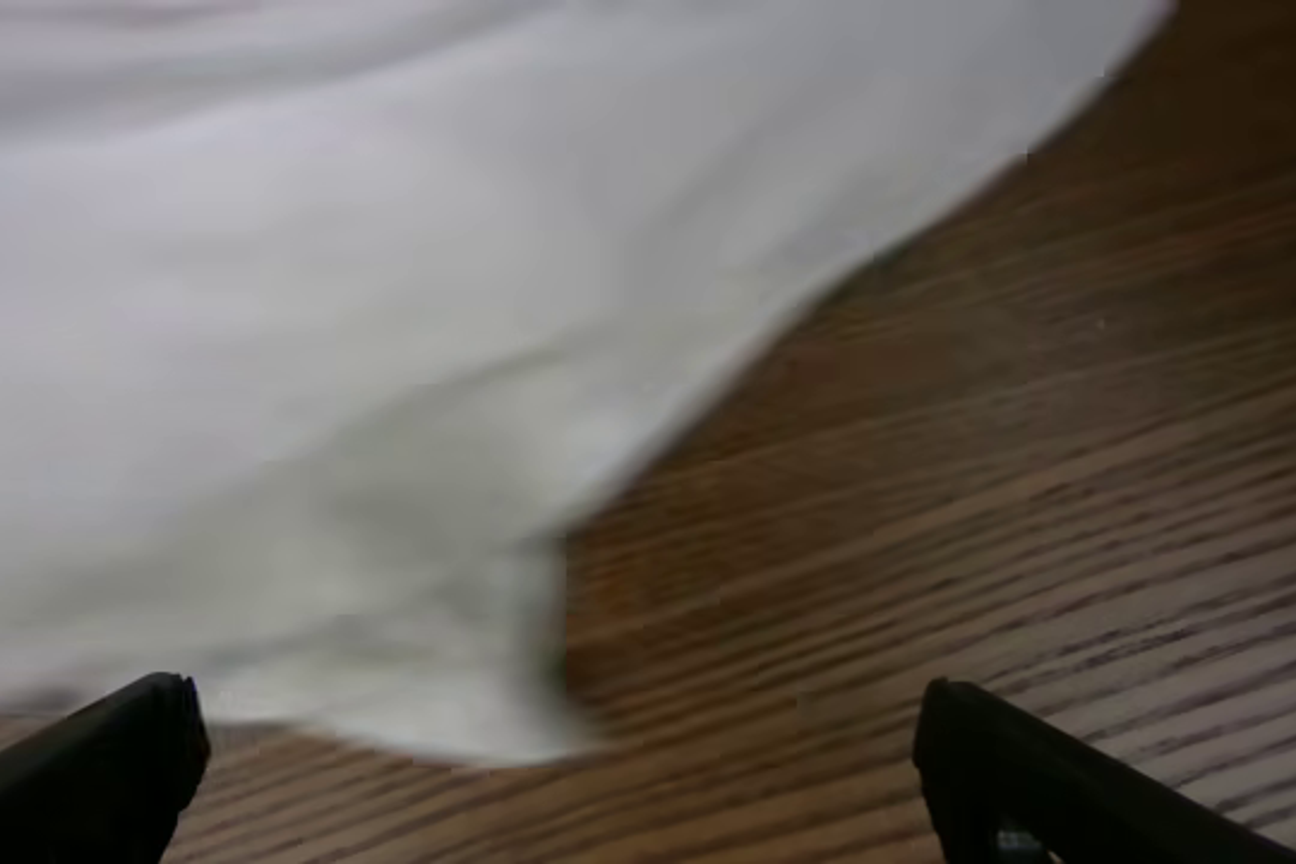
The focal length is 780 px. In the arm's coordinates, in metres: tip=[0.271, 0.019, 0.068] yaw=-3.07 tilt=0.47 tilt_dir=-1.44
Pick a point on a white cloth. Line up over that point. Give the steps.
White cloth: pixel (282, 315)
Where the gripper would land: (570, 597)
Offset right in the picture ≈ -0.068 m
Offset up in the picture ≈ 0.065 m
Picture right, in the arm's axes = (cos(yaw), sin(yaw)) = (cos(-3.07), sin(-3.07)) = (-0.997, -0.072)
Picture up, in the arm's axes = (-sin(yaw), cos(yaw)) = (0.072, -0.997)
Move = offset right × picture right + offset up × picture up = -0.068 × (-0.997, -0.072) + 0.065 × (0.072, -0.997) = (0.072, -0.060) m
Goal = tip + move = (0.271, 0.019) + (0.072, -0.060) = (0.343, -0.041) m
Distance to move = √(0.072² + (-0.060)²) = 0.094 m
Lined up before the move (within 0.02 m)? 0.094 ≥ 0.02, so no
